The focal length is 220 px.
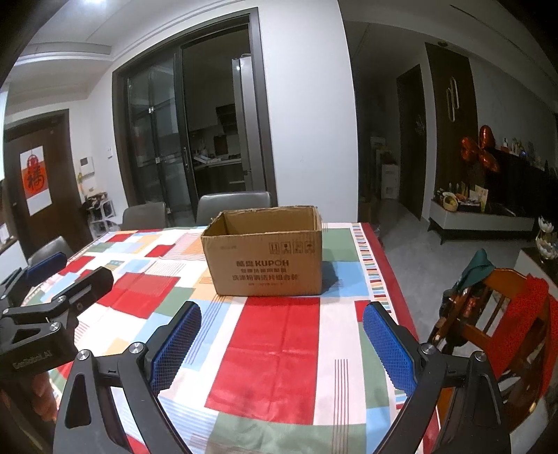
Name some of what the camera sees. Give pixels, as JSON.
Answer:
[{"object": "wooden chair", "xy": [507, 280]}, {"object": "sideboard", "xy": [481, 217]}]

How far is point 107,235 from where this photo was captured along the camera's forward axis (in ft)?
3.183

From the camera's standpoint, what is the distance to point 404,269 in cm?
161.9

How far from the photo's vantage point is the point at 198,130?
3.427 meters

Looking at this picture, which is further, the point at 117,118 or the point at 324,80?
the point at 117,118

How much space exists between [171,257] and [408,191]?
322.3 cm

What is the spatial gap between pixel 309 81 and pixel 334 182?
74.7 centimetres

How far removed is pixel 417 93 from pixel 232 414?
10.692ft

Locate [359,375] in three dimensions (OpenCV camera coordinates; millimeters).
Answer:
(118, 204, 265)

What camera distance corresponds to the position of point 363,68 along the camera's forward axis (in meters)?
2.501

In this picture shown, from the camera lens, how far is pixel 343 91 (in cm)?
114.1

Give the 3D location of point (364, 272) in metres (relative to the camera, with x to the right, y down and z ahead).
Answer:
(0.200, 0.078, 0.494)

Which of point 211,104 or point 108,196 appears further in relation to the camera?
point 211,104

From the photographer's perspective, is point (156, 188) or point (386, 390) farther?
point (156, 188)

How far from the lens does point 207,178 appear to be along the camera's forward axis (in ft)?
11.835

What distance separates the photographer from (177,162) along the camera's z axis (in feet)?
5.445

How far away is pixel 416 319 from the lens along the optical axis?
1.140 m

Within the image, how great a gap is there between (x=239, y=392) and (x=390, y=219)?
2785 millimetres
